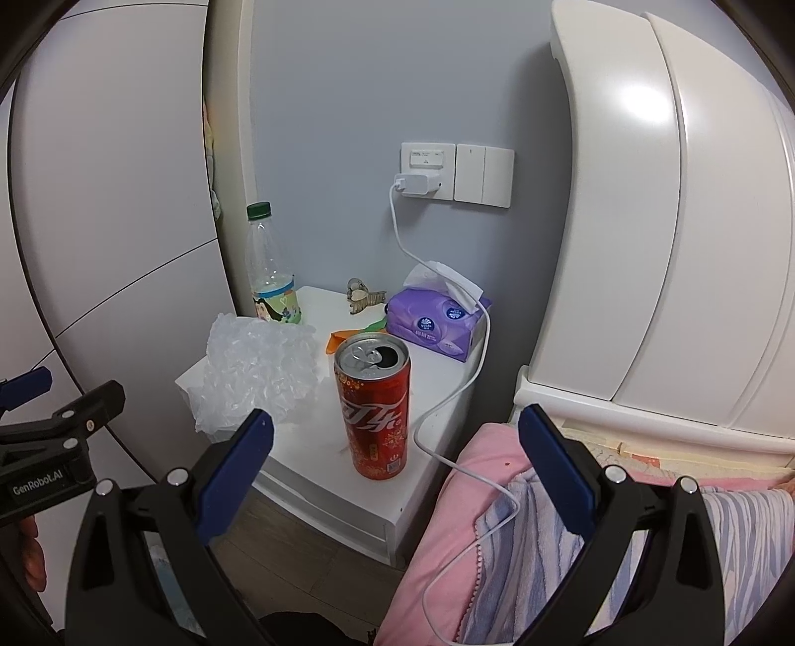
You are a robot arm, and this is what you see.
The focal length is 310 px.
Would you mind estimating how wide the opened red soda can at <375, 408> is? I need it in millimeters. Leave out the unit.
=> 53
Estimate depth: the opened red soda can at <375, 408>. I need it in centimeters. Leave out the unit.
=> 21.9
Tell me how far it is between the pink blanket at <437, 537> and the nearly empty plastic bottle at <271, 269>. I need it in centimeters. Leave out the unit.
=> 39.1
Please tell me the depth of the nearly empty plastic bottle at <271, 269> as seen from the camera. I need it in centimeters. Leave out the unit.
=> 38.6
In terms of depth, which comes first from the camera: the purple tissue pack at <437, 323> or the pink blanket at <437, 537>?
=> pink blanket
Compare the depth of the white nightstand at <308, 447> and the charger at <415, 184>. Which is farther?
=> charger
